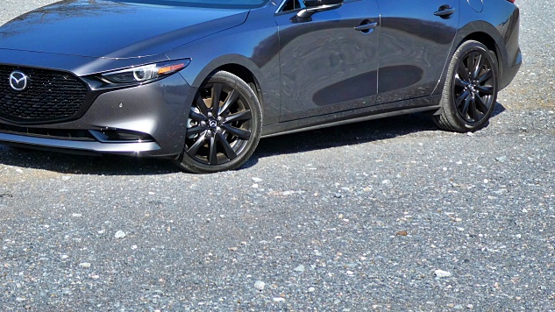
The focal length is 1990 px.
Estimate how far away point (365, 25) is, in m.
13.113
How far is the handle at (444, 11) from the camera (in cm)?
1380.5
